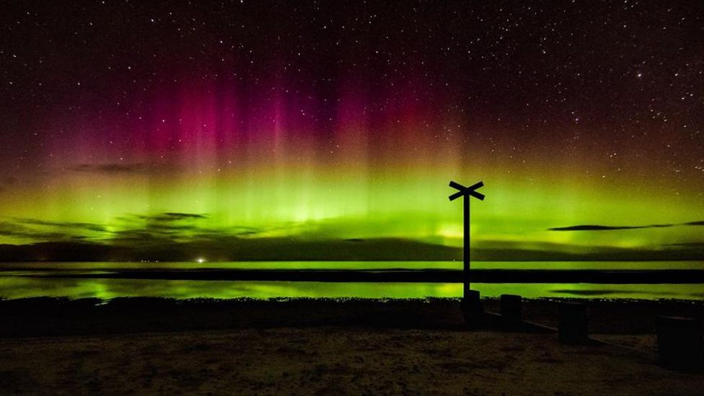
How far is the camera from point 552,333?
1068 centimetres

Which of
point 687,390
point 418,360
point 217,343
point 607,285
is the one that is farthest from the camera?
point 607,285

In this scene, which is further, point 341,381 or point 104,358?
point 104,358

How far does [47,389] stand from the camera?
6586 mm

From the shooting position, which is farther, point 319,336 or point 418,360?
point 319,336

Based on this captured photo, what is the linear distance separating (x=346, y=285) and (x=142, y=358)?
3738 cm

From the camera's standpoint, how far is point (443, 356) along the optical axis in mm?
8516

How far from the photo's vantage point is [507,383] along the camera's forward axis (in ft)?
22.2

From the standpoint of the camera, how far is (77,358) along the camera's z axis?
8.43m

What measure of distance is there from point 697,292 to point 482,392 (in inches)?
1518

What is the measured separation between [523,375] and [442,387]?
1706mm

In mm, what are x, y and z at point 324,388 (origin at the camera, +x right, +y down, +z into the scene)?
(-449, 3082, 6520)

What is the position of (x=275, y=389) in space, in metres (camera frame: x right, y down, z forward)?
(-1.24, 3.10, 6.53)

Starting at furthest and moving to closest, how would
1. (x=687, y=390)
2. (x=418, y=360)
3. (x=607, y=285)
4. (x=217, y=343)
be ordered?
(x=607, y=285) > (x=217, y=343) > (x=418, y=360) > (x=687, y=390)

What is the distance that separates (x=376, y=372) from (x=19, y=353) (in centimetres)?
803

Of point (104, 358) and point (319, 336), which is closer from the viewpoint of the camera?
point (104, 358)

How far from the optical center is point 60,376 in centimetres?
728

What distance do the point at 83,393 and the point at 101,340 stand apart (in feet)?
14.6

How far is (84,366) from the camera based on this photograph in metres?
7.91

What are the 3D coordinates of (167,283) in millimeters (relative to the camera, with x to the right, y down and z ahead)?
(-20690, 9636, 45219)

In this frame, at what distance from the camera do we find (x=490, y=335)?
35.1 feet

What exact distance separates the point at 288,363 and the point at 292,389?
1.55m

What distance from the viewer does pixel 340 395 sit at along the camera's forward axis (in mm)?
6195
